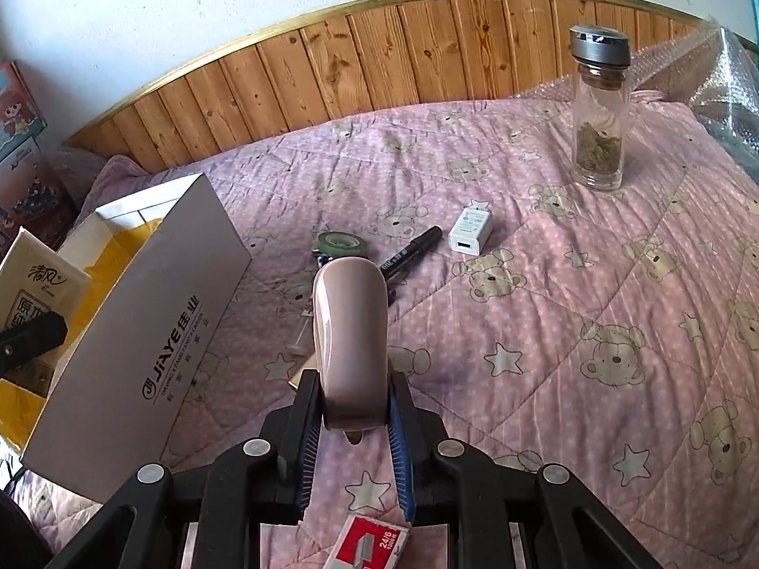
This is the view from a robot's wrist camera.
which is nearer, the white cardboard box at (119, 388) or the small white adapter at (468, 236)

It looks like the white cardboard box is nearer.

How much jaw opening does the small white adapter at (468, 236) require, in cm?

Something like 3.2 cm.

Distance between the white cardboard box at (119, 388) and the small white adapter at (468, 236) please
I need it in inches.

12.3 in or so.

